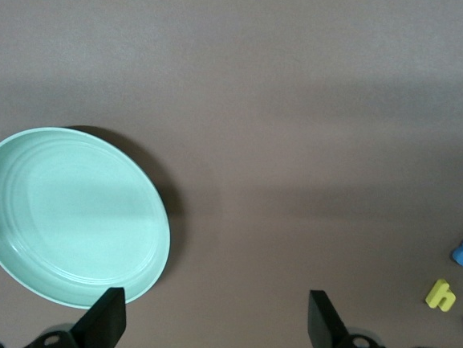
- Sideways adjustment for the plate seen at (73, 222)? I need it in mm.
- 167 millimeters to the left
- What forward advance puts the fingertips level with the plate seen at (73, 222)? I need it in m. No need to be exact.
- 0.17 meters
